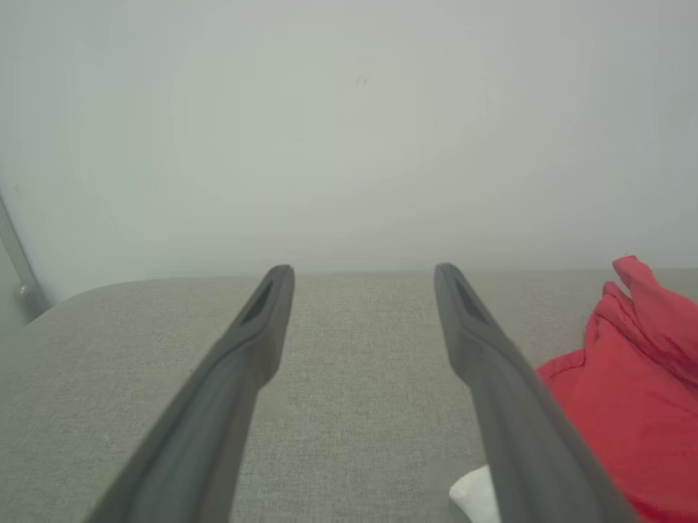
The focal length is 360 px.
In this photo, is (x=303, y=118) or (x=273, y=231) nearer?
(x=303, y=118)

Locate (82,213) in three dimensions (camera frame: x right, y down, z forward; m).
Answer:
(-0.481, -0.086, 0.663)

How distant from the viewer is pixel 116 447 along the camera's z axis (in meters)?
0.26

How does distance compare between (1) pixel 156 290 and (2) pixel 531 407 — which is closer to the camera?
(2) pixel 531 407

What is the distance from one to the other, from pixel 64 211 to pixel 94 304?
32.5 cm

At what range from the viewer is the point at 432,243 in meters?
0.67

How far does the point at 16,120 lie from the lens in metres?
0.59

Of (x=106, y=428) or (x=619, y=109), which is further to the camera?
(x=619, y=109)

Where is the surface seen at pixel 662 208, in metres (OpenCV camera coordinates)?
(0.607, -0.103, 0.628)

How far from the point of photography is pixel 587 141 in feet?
1.91

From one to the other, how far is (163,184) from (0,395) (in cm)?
40.9

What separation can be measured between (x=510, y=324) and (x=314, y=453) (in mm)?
232

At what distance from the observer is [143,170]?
62.5cm

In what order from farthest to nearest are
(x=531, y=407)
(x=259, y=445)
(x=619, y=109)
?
(x=619, y=109), (x=259, y=445), (x=531, y=407)

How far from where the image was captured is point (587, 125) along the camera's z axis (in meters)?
0.57

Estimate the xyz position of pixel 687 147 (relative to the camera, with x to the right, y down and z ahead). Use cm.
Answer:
(61.7, -20.9, 57.8)

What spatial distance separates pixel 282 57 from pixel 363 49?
125 millimetres

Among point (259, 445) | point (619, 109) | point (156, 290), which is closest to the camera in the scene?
point (259, 445)

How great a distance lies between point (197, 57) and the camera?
0.55 m

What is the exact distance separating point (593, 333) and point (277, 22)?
58.3cm

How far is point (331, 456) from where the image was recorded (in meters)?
0.24

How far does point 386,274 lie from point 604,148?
45.5 cm

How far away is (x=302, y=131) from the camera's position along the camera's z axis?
59.0 cm
